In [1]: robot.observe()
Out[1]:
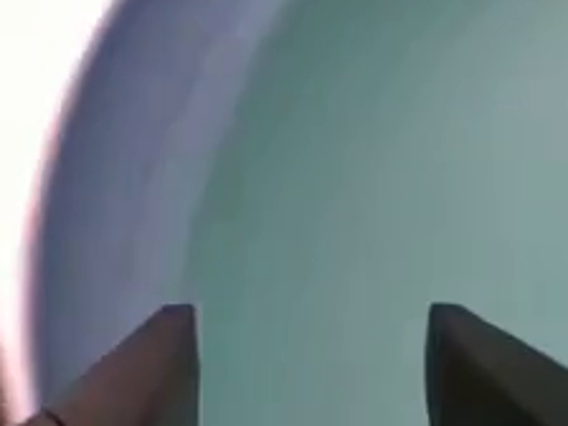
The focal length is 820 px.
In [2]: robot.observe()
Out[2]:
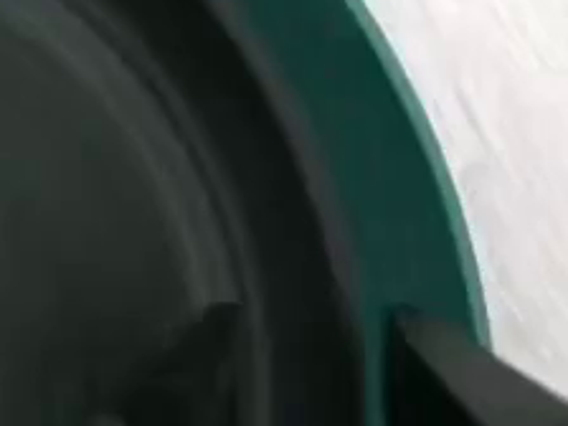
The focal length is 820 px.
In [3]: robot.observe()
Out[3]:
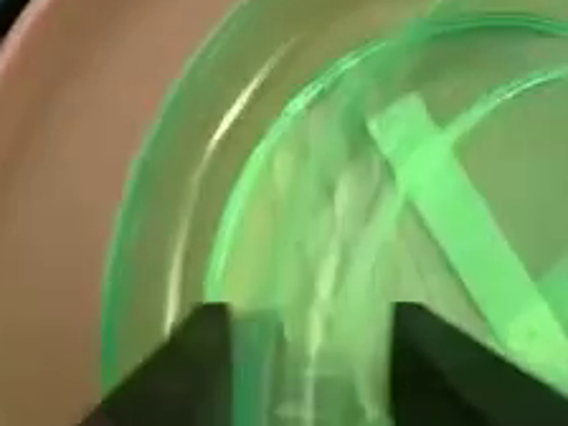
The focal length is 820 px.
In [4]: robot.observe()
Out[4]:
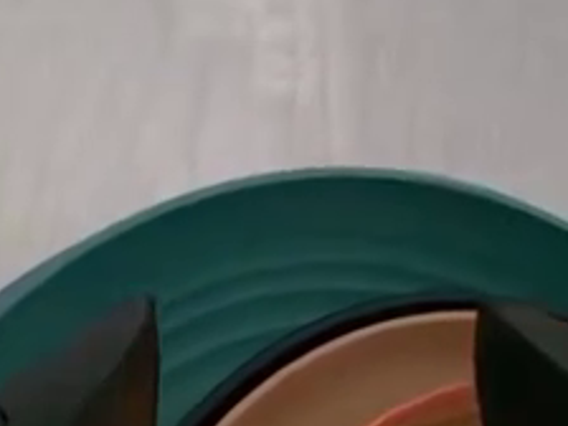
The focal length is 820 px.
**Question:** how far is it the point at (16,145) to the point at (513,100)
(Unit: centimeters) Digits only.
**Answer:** 16.6

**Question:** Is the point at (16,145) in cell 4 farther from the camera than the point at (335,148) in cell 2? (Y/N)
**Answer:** Y

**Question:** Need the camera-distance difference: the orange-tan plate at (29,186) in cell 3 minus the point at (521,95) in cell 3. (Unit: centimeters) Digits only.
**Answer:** -4.6

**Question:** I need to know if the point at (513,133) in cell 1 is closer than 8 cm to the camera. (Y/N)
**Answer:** N

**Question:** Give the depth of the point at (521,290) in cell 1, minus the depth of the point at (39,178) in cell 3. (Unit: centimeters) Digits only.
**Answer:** 6.6

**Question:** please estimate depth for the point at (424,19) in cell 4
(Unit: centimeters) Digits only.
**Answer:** 29.0

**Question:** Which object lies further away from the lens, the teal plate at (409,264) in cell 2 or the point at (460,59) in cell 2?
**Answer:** point at (460,59) in cell 2

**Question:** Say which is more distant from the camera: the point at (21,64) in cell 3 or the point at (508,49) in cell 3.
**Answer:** point at (508,49) in cell 3

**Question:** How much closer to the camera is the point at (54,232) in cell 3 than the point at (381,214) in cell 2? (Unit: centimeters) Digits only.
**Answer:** 2.5

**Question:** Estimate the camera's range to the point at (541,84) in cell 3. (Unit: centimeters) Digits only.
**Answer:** 16.4

